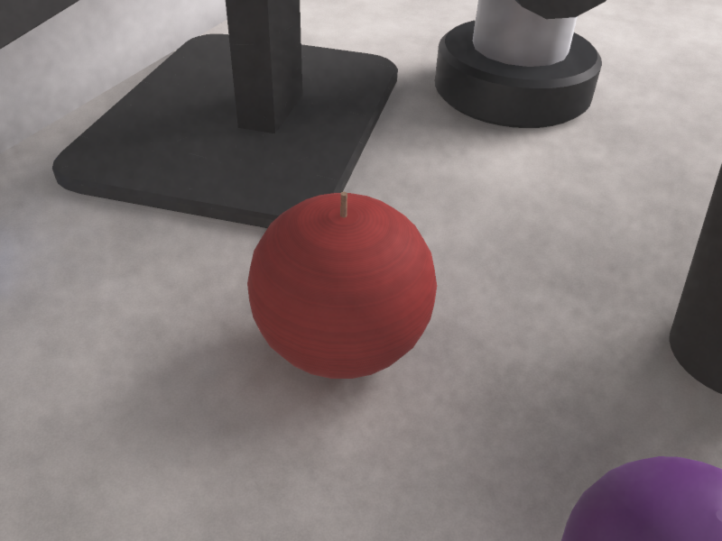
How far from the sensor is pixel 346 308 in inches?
9.67

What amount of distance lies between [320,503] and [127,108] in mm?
307

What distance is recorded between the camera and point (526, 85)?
437mm

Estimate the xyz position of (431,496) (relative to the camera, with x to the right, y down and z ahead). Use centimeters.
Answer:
(2.6, 8.4, 25.1)

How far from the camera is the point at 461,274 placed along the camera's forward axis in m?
0.345

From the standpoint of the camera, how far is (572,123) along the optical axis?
467mm

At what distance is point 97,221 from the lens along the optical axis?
0.369 m

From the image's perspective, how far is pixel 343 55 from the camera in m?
0.516

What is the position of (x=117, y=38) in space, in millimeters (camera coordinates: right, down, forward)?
(-210, -201, 586)

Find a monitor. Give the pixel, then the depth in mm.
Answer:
[200,129], 427 mm

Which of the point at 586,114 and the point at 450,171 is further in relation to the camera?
the point at 586,114

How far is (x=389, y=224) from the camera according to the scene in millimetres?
261

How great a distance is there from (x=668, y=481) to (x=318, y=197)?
0.163 metres

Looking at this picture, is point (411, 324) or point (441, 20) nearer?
point (411, 324)

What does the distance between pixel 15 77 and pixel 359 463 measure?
41.5 cm

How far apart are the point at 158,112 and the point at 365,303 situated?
26.3 cm

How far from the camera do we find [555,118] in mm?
455
